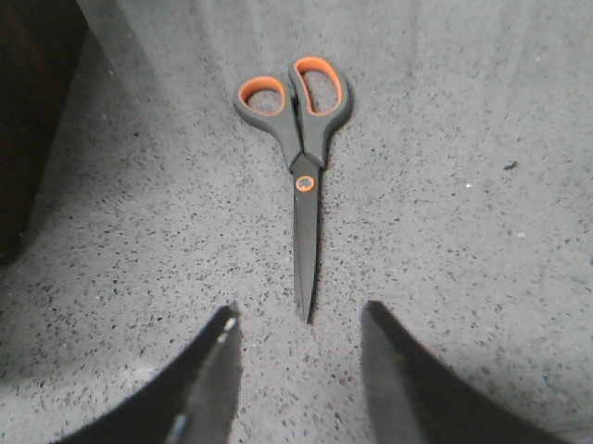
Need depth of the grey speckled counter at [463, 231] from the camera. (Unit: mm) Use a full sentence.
From the lens, the grey speckled counter at [463, 231] is about 242 mm away.
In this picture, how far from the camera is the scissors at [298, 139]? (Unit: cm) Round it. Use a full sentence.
The scissors at [298, 139] appears at a camera distance of 29 cm.
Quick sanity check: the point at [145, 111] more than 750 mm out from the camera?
No.
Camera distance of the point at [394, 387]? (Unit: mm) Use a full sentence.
From the lens, the point at [394, 387] is about 85 mm away.
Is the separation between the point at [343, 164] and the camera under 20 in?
Yes.
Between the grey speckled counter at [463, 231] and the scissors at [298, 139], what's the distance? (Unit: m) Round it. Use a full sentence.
A string stretched from the grey speckled counter at [463, 231] to the scissors at [298, 139] would measure 0.11 m.
